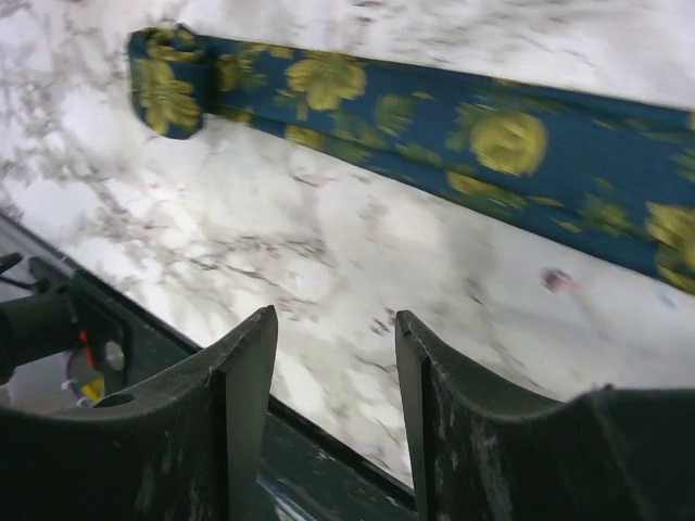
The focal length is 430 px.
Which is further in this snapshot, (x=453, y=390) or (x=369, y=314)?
(x=369, y=314)

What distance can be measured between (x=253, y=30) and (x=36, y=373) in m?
0.557

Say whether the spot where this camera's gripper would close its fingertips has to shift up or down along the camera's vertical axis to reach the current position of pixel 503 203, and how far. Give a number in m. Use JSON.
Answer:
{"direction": "up", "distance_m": 0.043}

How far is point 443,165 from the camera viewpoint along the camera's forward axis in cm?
17.2

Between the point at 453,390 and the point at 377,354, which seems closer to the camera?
the point at 453,390

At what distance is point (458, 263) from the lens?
19.2 cm

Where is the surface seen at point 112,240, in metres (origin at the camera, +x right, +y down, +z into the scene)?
(-0.210, -0.020, 0.371)

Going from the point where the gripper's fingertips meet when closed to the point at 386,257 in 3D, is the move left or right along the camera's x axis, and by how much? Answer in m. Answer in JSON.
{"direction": "right", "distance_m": 0.023}

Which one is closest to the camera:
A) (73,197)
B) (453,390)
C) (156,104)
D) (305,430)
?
(453,390)

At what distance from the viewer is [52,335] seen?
1.322 ft

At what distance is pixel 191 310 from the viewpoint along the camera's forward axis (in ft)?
1.056

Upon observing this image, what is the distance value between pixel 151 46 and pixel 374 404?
0.731ft

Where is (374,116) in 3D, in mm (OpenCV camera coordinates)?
(10, -64, 185)

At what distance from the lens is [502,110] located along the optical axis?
0.156m

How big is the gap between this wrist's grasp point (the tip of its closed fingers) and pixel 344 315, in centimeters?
8.7

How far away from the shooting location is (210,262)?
297mm

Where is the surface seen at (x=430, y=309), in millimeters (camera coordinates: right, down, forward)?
(38, 22, 205)

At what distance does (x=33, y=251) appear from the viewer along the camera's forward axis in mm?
483

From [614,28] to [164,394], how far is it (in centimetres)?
17.3

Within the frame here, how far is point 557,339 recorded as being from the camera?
0.569 feet

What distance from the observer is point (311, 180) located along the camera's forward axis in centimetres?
23.0

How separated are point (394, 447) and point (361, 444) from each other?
24mm

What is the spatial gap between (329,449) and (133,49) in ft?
0.836

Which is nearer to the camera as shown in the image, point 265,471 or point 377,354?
point 377,354

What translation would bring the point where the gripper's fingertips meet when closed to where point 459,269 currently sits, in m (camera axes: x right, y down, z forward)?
(0.055, -0.017, 0.043)

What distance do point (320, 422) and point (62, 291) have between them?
0.321 meters

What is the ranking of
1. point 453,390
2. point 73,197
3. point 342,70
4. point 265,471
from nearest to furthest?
point 453,390, point 342,70, point 265,471, point 73,197
